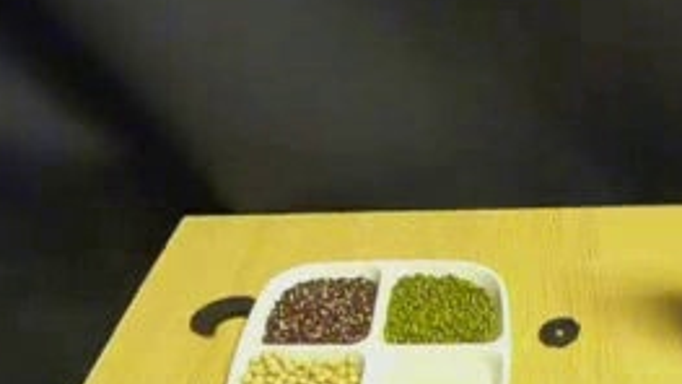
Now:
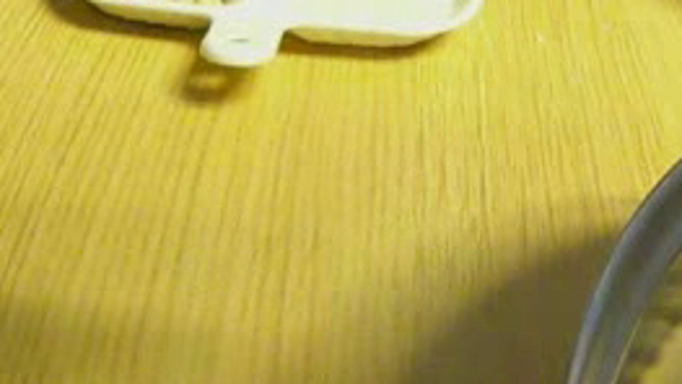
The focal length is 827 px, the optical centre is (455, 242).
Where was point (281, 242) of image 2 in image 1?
out of view
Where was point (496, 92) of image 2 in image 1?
out of view
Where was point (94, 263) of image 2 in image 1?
out of view
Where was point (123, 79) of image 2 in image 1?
out of view
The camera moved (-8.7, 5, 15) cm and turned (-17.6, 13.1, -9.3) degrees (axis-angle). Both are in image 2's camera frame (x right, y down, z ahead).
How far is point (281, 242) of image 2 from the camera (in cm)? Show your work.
Match in image 1: out of view, so can't triangulate
Depth ≈ 21.7 cm
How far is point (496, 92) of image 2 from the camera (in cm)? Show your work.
Match in image 1: out of view, so can't triangulate
Depth ≈ 28.3 cm
